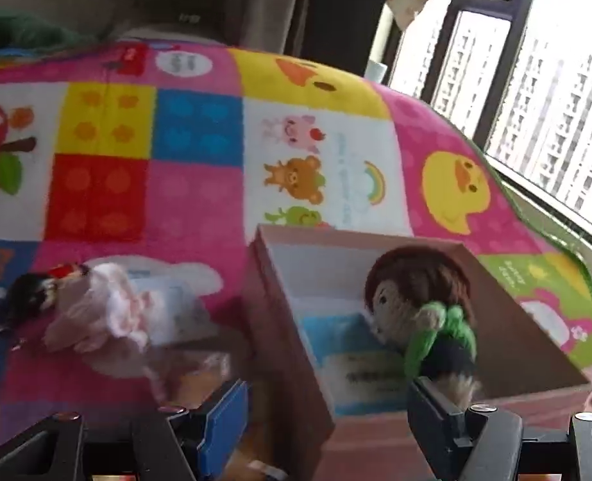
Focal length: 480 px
Work out whether the knitted doll at pixel [415, 297] or the colourful play mat at pixel [101, 194] is the more distant one.
Answer: The colourful play mat.
The pale pink dress at pixel [94, 310] and the pink cardboard box at pixel [537, 335]: which is further from the camera?
Answer: The pink cardboard box.
I need to know: is the spot at [363, 31] nearer the camera than the spot at [228, 184] is?
Answer: No.
I want the one farther from the camera, the spot at [510, 220] or the spot at [125, 458].
Answer: The spot at [510, 220].
How far is the pale pink dress at pixel [94, 310] away from the pink cardboard box at pixel [537, 335]? Give it in meters.
Answer: 0.312 metres.
quick q: the spot at [58, 272] under 0.6 metres from the cam?
Answer: Yes.
